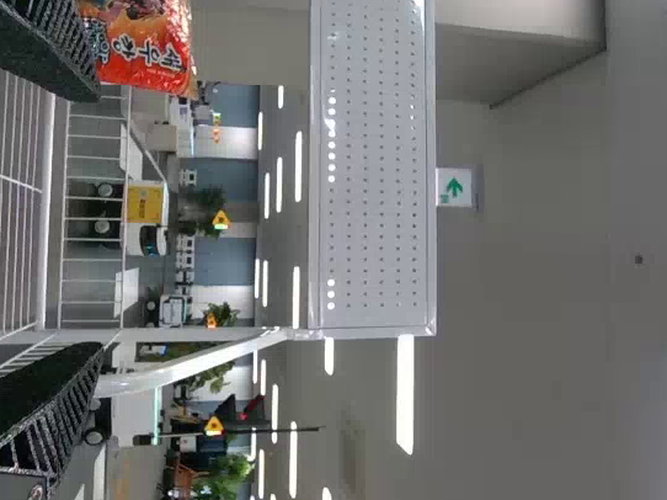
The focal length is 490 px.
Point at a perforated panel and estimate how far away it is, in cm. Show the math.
Position in the image: (373, 148)
Edges: (310, 135), (435, 135)
Size in pixels = 435 - 310 = 125 px
Actual size ~ 18.9 cm
Depth = focal length * actual size / size in pixels = 490 * 18.9 / 125 = 74.1 cm
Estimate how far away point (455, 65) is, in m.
2.181
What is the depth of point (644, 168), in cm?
169.9
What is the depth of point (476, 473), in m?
2.700
